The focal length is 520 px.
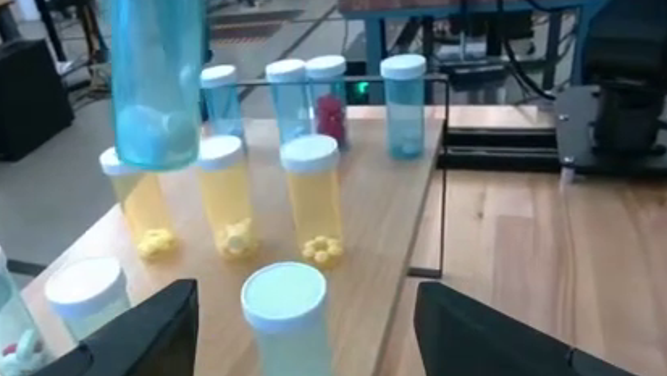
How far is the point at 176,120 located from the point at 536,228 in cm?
43.4

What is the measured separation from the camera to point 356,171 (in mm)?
335

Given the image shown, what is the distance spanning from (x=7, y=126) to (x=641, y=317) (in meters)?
3.144

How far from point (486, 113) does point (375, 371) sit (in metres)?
0.568

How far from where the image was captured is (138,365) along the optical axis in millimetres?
65

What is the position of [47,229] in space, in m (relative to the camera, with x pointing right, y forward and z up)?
(-1.231, 2.115, -0.179)

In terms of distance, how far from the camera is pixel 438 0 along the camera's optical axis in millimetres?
1489

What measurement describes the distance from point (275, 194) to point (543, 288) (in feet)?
0.812

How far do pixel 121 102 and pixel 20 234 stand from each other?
2358 millimetres

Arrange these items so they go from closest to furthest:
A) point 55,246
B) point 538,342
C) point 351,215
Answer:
point 538,342, point 351,215, point 55,246

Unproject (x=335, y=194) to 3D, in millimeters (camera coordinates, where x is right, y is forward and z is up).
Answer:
(0, 248, -3)

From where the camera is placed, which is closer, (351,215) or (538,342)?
(538,342)

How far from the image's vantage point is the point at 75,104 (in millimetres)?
3547

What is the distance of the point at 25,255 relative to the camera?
6.417 ft

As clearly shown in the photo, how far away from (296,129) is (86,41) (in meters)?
4.412

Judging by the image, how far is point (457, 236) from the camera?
1.668 feet

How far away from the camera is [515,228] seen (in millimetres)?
510

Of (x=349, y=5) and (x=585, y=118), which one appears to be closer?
(x=585, y=118)

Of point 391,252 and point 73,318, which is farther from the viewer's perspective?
point 391,252

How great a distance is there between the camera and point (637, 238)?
482mm

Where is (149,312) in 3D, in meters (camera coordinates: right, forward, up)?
(-0.031, 0.083, -0.021)

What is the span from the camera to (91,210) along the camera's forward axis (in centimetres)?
221.9

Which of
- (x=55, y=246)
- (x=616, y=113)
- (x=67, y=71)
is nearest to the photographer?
(x=616, y=113)
